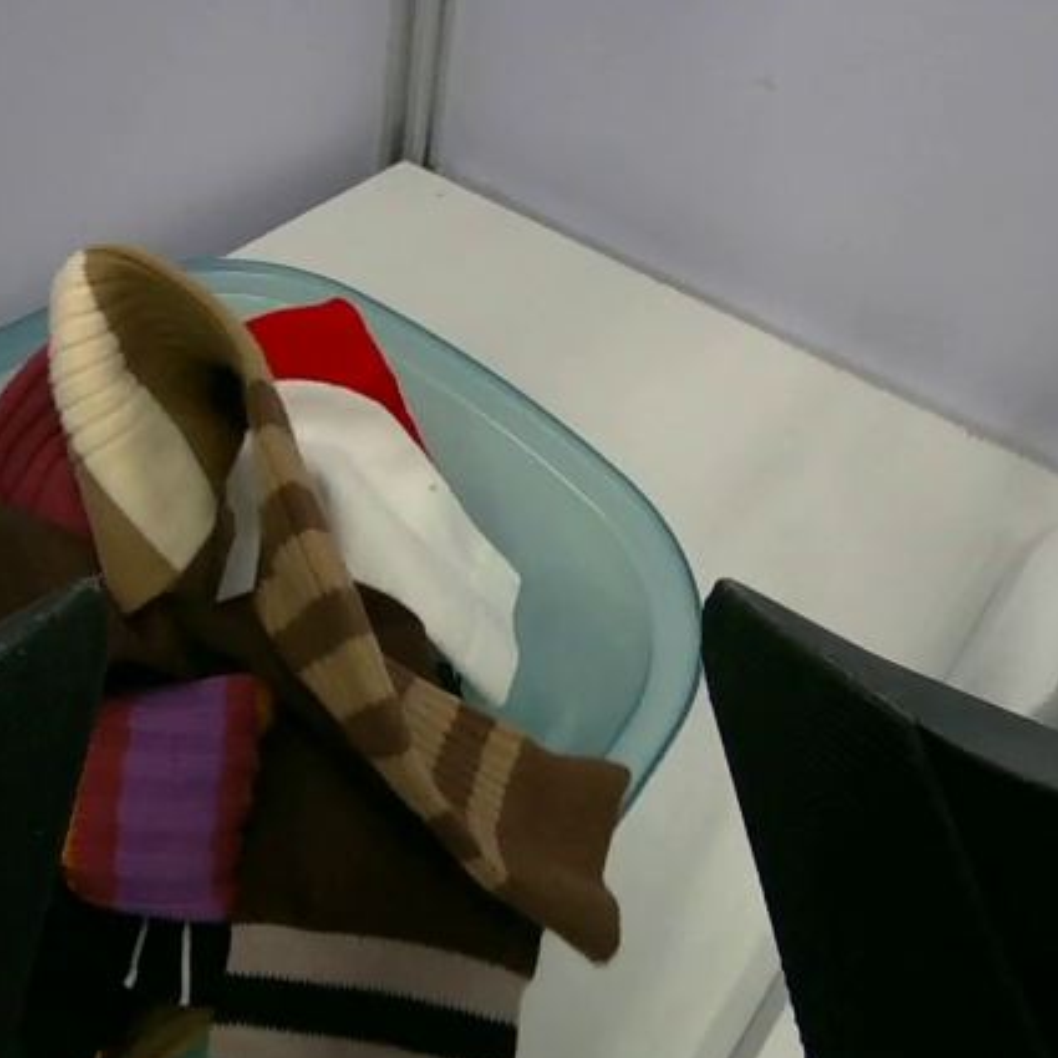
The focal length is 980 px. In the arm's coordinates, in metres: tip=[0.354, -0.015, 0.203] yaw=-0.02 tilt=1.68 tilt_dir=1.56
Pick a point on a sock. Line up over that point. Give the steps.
Sock: at (173, 753)
Spot straight below the gripper: (361, 904)
Error right in the image ≈ -0.046 m
Error up in the image ≈ 0.025 m
Image right, in the arm's axes = (cos(yaw), sin(yaw)) = (cos(-0.02), sin(-0.02)) = (1.000, -0.020)
Image up, in the arm's axes = (-sin(yaw), cos(yaw)) = (0.020, 1.000)
Move = error right · image right + error up · image up = -0.046 · (1.000, -0.020) + 0.025 · (0.020, 1.000) = (-0.045, 0.026) m
Target = tip + move = (0.354, -0.015) + (-0.045, 0.026) = (0.309, 0.011) m
Length of the move = √((-0.045)² + 0.026²) = 0.052 m
Lined up before moving (within 0.02 m)? 0.052 ≥ 0.02, so no
